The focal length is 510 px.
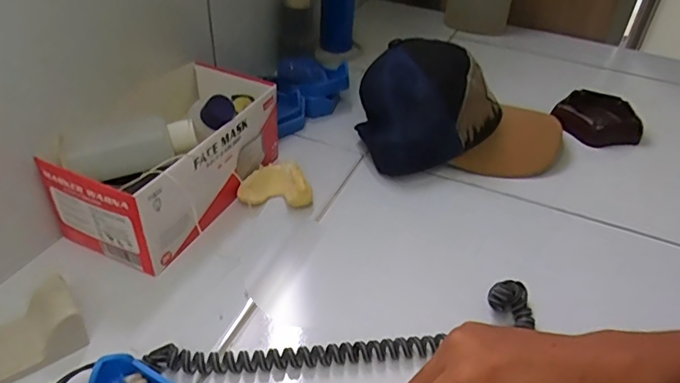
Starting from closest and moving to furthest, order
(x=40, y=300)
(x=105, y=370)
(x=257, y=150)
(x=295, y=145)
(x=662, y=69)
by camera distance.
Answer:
(x=105, y=370) → (x=40, y=300) → (x=257, y=150) → (x=295, y=145) → (x=662, y=69)

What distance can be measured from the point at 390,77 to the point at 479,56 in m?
0.43

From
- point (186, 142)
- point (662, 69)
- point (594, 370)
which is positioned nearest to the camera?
point (594, 370)

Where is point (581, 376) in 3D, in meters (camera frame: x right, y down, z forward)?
(0.128, 0.098, 0.269)

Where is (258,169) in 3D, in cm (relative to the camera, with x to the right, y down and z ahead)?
(-8.1, -2.2, 50.6)

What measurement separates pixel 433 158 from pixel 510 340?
0.27 meters

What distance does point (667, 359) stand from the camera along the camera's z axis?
287 mm

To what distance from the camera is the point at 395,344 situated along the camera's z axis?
0.36m

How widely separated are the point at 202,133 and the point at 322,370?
229mm

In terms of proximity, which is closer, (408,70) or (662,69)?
(408,70)

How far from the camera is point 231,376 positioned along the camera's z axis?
34.9cm

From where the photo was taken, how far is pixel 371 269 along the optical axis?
56.8cm

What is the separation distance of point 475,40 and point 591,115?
12.32 inches

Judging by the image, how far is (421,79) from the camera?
51.9cm

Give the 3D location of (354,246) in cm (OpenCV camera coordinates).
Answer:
(1.6, 6.1, 55.8)

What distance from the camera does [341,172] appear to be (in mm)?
550

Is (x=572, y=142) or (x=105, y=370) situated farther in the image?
(x=572, y=142)

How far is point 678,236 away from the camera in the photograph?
1168mm

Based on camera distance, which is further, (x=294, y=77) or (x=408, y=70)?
(x=294, y=77)

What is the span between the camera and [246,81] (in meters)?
0.51

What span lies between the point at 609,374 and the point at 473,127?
31.5 centimetres

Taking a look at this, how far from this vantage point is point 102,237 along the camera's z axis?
40.9 cm
